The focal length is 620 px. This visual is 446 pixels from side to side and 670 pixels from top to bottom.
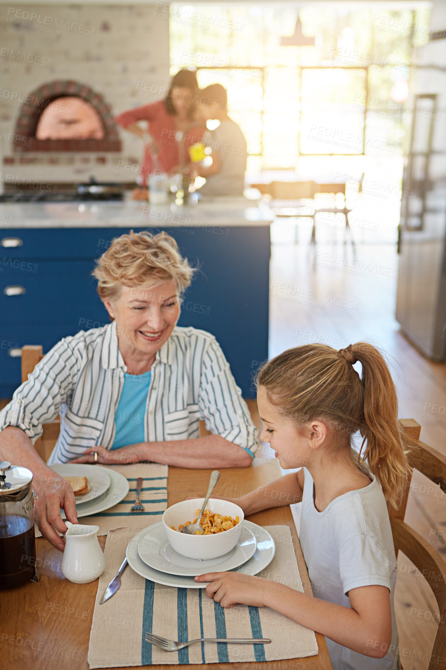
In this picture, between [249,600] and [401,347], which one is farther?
[401,347]

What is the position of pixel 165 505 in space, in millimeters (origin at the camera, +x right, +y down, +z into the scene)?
(-104, 311, 1142)

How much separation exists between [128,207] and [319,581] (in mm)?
2817

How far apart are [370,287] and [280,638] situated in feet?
17.5

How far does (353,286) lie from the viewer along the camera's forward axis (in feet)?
19.3

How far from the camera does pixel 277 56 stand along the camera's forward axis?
8.39 meters

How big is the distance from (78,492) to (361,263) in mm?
5988

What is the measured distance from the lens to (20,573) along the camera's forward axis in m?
0.89

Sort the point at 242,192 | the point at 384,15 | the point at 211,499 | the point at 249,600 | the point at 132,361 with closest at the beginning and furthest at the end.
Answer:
the point at 249,600 < the point at 211,499 < the point at 132,361 < the point at 242,192 < the point at 384,15

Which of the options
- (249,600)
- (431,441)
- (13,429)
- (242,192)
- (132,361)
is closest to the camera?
(249,600)

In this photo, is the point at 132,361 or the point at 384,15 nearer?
the point at 132,361

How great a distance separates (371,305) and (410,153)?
4.63 ft

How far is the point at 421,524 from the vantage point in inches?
90.4

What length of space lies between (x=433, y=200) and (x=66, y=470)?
323cm

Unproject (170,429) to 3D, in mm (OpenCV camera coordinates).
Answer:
(-131, 234, 1549)

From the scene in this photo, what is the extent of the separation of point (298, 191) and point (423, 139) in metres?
3.00

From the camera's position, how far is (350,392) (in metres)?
1.04

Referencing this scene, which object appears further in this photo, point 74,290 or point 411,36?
point 411,36

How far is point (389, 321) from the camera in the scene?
4.86 metres

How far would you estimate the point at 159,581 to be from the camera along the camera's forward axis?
89cm

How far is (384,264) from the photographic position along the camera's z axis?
261 inches

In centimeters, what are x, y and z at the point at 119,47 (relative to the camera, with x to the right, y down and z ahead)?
(-103, -285, 620)

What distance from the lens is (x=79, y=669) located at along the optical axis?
0.75 metres
